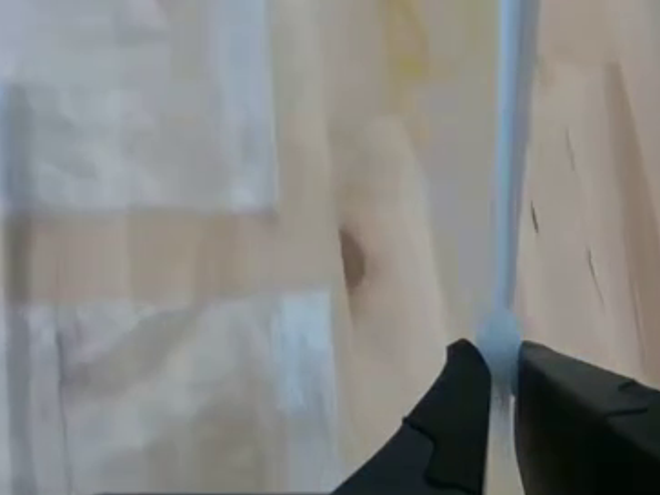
The actual distance between the surface at x=108, y=297 and the surface at x=540, y=299 is close to nineteen centimetres.
The distance from the camera to the surface at x=108, y=297 is twenty-five centimetres.
A straight line from the surface at x=168, y=130 to the surface at x=386, y=264 would be eleven centimetres long.
Relative to the camera, the surface at x=168, y=130 sits at a depth of twenty-seven centimetres.
The surface at x=548, y=193 lies at a distance from the surface at x=506, y=488 of about twenty-three centimetres.
